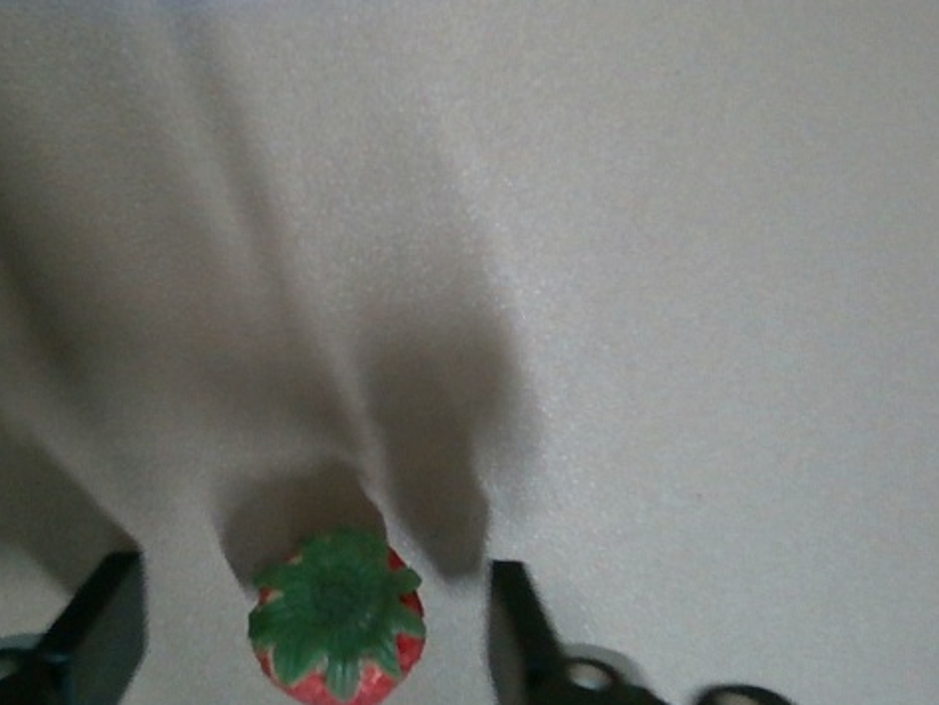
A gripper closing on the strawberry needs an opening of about 0.030 meters.
